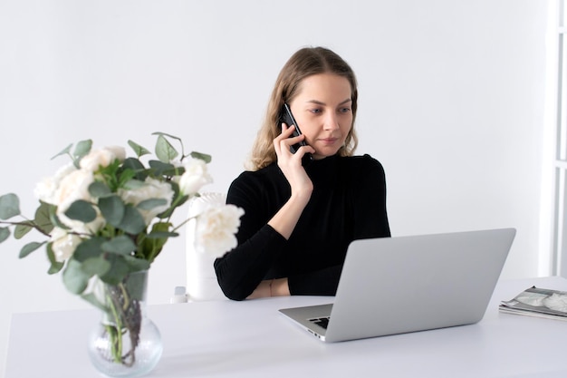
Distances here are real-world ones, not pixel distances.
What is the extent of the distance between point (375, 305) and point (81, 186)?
2.12 feet

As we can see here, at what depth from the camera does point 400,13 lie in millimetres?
3432

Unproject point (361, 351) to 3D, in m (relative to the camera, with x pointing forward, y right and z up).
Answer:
(1.37, 0.16, -0.33)

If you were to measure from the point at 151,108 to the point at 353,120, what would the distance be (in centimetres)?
112

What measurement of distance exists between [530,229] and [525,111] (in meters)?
0.67

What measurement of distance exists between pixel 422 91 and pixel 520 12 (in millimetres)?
722

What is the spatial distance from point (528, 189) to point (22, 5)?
9.05ft

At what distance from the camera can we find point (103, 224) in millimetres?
1144

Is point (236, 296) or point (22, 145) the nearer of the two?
point (236, 296)

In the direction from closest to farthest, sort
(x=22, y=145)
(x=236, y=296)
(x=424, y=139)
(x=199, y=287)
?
(x=236, y=296) < (x=199, y=287) < (x=22, y=145) < (x=424, y=139)

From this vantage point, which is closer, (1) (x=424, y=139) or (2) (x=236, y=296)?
(2) (x=236, y=296)

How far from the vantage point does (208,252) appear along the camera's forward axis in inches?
45.5

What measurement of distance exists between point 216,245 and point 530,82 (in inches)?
119

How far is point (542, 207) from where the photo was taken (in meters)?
3.80

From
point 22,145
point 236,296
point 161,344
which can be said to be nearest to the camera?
point 161,344

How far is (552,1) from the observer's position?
3650mm

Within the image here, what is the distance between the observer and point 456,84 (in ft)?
11.7

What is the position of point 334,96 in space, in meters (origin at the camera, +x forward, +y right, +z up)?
(2.15, 0.16, 0.29)

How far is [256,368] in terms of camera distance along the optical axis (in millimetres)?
1288

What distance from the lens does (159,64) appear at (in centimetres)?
309

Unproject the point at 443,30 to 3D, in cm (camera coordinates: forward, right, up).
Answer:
(353, 84, 83)

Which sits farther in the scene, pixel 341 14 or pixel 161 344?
pixel 341 14

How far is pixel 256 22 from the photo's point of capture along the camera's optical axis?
3195 mm
